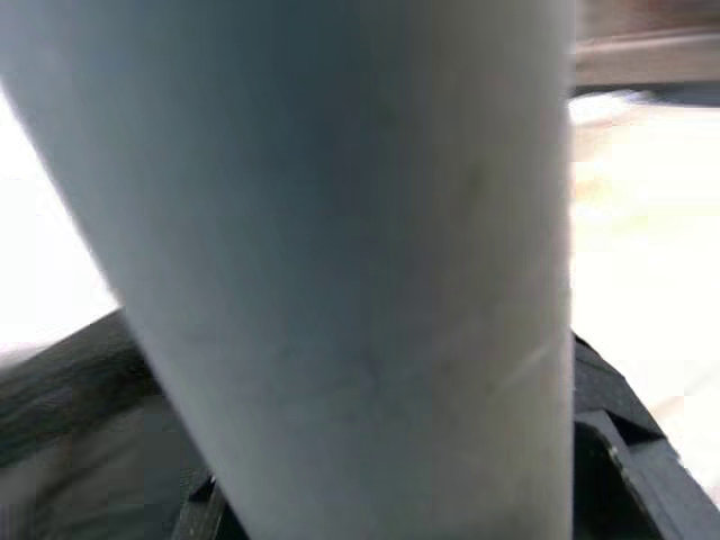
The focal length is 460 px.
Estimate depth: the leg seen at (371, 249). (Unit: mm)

50 millimeters

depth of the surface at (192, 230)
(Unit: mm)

49 millimeters

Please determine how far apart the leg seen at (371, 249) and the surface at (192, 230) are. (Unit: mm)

19 millimeters

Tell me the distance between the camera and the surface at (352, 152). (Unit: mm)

47 millimeters

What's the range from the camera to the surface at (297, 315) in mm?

51 millimeters

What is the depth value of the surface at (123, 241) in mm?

54 millimeters

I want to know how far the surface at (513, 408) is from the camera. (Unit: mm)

61 millimeters

